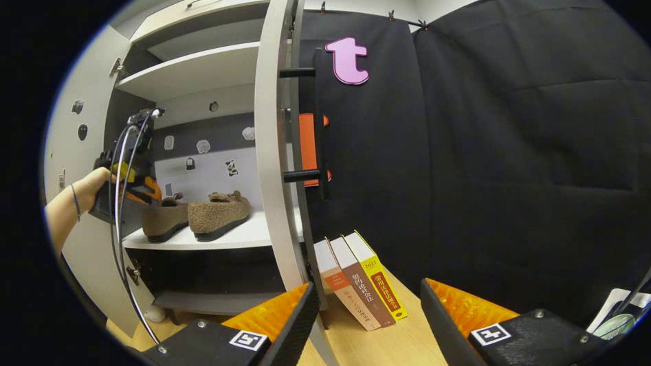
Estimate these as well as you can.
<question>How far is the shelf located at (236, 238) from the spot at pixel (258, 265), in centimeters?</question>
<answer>around 25.0 cm</answer>
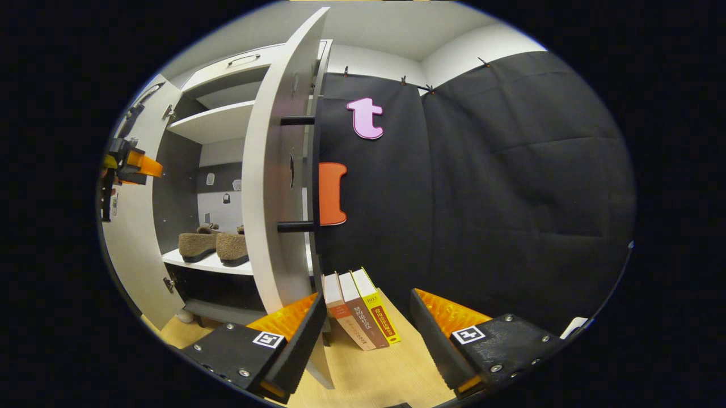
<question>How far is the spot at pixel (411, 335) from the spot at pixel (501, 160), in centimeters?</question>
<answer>around 84.5 cm</answer>
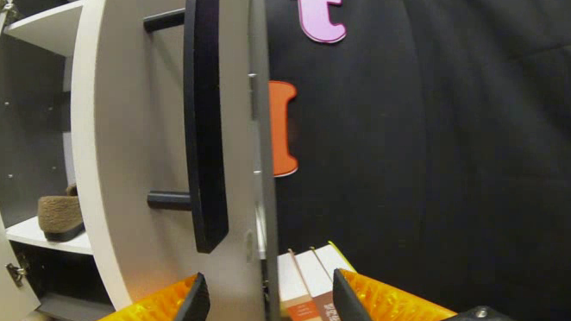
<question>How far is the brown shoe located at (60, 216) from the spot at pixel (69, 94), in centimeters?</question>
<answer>around 45.1 cm</answer>
